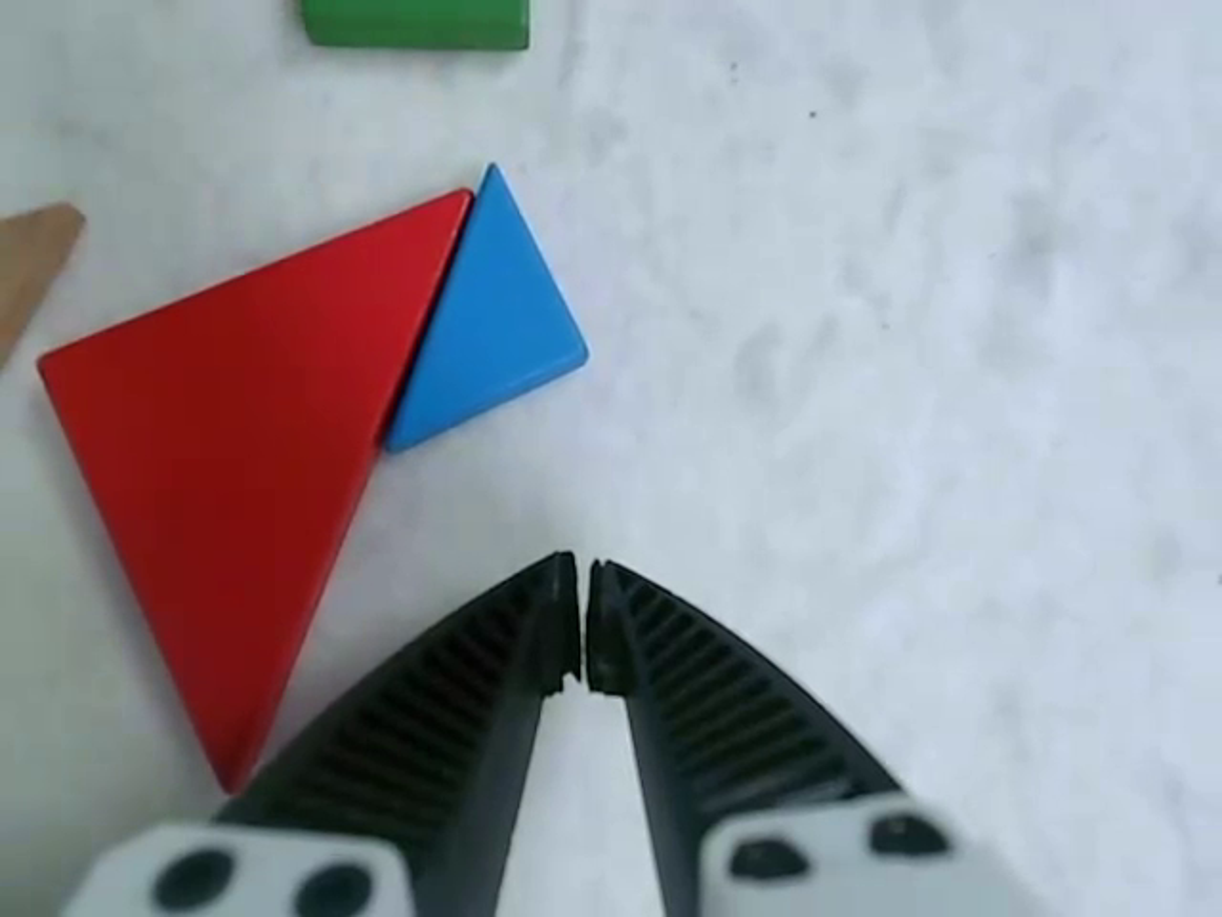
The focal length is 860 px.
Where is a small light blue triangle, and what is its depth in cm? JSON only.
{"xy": [491, 321], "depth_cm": 18.0}
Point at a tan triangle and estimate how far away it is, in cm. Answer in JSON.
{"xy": [23, 268], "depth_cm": 17.3}
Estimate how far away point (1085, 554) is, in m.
0.204
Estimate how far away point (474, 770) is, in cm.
9.2
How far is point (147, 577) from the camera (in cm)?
16.6
